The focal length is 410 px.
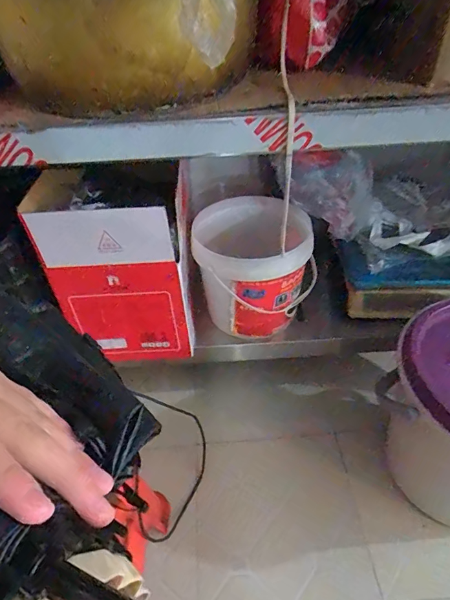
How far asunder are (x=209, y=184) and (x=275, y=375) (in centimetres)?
55.2

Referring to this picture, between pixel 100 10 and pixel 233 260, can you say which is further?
pixel 233 260

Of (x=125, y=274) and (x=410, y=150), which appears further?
(x=410, y=150)

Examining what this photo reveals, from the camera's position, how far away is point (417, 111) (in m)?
0.496

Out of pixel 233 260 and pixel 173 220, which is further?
pixel 233 260

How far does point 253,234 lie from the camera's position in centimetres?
84.5

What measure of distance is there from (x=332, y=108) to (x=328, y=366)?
1.618 feet

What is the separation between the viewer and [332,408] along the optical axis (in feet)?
2.780

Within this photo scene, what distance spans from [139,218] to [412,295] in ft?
1.793

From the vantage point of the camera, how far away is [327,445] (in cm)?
84.5

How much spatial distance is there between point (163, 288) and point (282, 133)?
0.306m

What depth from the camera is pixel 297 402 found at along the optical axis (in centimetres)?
86.5

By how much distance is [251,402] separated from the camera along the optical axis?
0.886m

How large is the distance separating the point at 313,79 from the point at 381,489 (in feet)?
2.459

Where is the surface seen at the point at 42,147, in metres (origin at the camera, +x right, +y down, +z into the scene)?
(-0.242, -0.203, 0.543)

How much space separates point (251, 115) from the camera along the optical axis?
53.4 centimetres

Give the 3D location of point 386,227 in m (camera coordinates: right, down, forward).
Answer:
(0.357, -0.160, 0.903)

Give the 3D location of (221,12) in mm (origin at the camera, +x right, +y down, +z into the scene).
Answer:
(-4, -298, 425)

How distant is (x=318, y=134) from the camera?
604 millimetres

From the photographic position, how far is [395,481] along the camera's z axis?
0.786 meters

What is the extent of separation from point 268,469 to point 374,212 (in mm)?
605

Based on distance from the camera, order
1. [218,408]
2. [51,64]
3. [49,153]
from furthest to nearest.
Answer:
[218,408], [49,153], [51,64]

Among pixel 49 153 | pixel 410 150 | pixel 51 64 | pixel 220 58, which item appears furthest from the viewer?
pixel 410 150
